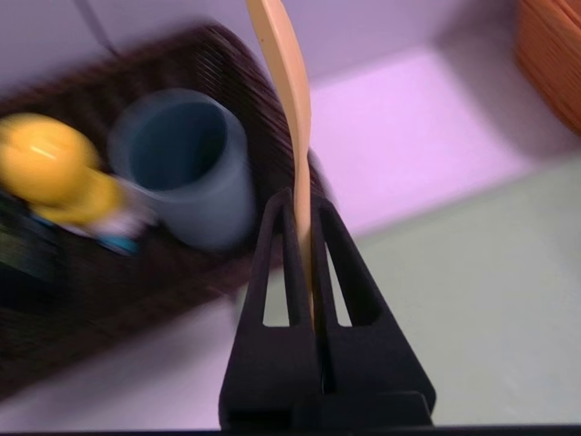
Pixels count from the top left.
Prompt: how about the grey-blue cup at 181,160, is it farther than 58 cm from the camera
Response: no

Prompt: how about pixel 532,202, is it farther than 20 cm from the camera
Response: yes

Prompt: how about pixel 346,211, is it farther than 63 cm from the camera
Response: no

